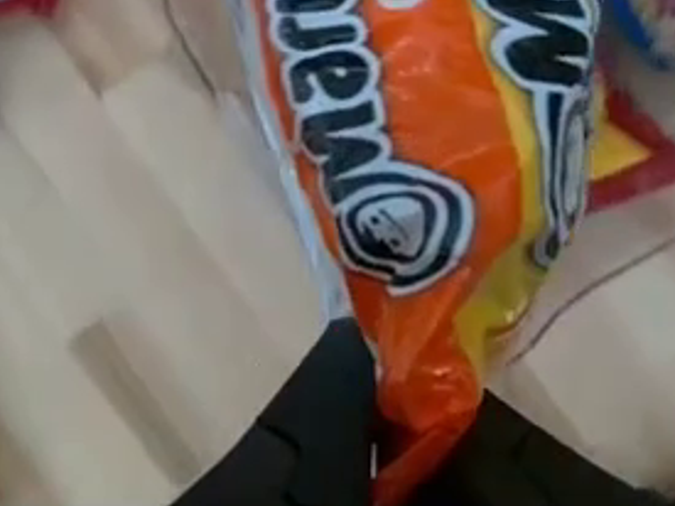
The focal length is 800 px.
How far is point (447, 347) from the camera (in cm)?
7.8
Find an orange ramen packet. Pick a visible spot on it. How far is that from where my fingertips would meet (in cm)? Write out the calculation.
Where the fingertips would meet: pixel (378, 360), depth ≈ 10.9 cm
Orange ramen packet: pixel (411, 72), depth ≈ 8.1 cm
Forward = object depth - fingertip depth = 8.1 - 10.9 = -2.8 cm
Right of the fingertips ≈ 0.1 cm
Down from the fingertips ≈ -3.4 cm
Distance = √(forward² + right² + down²) = √((-2.8)² + 0.1² + (-3.4)²) = 4.4 cm
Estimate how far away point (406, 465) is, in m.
0.077
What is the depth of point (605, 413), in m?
0.351
